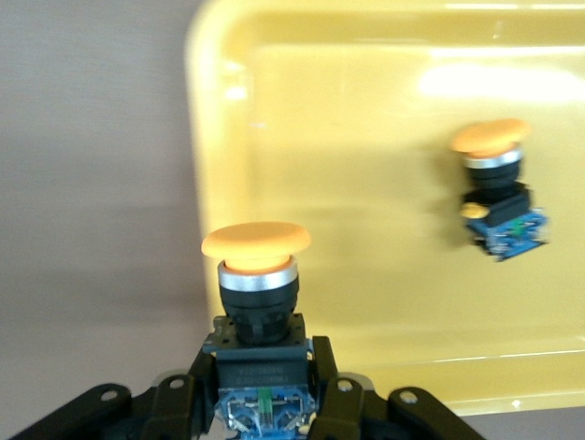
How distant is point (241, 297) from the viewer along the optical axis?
122 mm

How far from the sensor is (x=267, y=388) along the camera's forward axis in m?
0.13

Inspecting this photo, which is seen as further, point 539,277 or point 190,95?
point 539,277

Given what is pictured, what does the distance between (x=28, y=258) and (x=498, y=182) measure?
28.8 cm

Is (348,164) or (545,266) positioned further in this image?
(545,266)

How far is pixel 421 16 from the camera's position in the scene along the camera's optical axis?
18.4cm

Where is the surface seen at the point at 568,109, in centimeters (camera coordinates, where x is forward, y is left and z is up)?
(22.4, -17.3, 6.9)

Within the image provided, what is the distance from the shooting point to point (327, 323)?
0.828 feet

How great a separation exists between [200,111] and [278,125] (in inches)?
1.91

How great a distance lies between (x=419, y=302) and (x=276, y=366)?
6.32 inches

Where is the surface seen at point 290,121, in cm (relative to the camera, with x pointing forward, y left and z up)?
(21.4, 0.1, 5.8)

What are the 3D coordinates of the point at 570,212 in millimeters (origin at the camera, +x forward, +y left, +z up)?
(244, -190, 5)

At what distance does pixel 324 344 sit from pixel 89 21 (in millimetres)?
204

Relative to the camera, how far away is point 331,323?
0.25 meters

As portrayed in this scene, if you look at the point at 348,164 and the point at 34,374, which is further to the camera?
the point at 34,374

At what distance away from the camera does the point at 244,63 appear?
19.7 centimetres

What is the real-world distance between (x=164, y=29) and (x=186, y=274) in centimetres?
14.5

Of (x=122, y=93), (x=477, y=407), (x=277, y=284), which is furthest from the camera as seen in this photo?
(x=477, y=407)

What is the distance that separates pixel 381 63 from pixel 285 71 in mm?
56

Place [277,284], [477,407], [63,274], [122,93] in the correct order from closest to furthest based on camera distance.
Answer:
1. [277,284]
2. [122,93]
3. [63,274]
4. [477,407]

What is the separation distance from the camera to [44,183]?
0.21 m

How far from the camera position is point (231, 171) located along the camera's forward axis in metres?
0.20

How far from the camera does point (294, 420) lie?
0.13m
